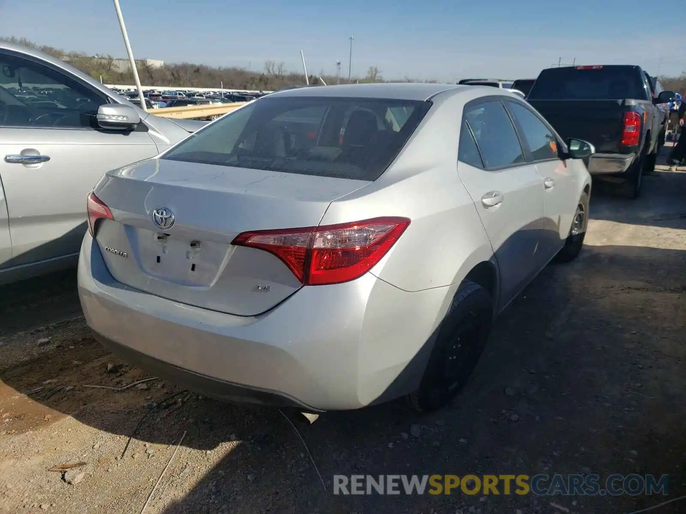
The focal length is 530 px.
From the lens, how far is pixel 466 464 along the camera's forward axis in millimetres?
2439

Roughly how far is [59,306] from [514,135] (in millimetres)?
3504

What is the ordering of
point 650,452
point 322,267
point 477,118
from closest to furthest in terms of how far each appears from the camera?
1. point 322,267
2. point 650,452
3. point 477,118

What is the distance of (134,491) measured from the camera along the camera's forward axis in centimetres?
227

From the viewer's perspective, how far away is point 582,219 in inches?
199

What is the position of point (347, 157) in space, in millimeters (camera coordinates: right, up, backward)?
(21, 459, -2465)

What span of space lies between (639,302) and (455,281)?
102 inches

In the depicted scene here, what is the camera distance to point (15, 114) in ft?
11.7

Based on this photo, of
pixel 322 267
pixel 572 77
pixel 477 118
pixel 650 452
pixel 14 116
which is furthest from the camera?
pixel 572 77

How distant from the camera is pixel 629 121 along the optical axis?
22.9ft

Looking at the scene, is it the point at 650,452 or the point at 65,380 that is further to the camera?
the point at 65,380

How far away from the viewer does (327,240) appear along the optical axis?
6.36 ft

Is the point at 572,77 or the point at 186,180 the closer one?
the point at 186,180

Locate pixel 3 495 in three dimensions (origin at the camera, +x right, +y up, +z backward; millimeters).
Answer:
(-1421, -998, -2230)

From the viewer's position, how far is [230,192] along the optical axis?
2.09 m

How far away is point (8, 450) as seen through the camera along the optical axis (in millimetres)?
2484

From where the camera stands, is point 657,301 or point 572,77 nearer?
point 657,301

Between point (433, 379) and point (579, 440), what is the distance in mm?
775

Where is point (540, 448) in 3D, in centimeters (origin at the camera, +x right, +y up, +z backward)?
(94, -91, -254)

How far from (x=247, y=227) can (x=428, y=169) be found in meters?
0.92

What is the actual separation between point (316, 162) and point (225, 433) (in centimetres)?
139

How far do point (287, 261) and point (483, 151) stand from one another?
59.5 inches

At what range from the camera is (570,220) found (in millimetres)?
4395
